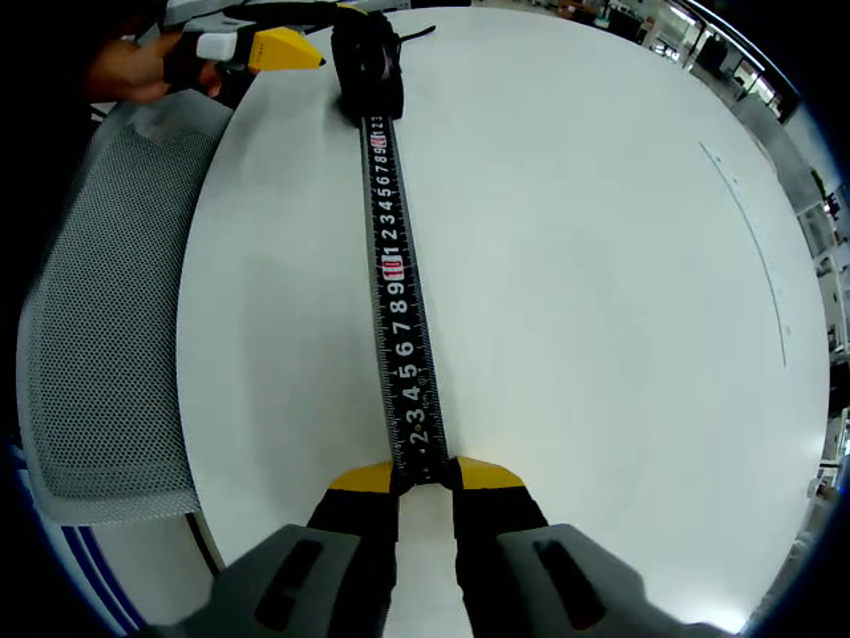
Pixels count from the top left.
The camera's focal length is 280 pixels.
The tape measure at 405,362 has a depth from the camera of 12.0 cm.
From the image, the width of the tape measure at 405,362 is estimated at 2.2 cm.
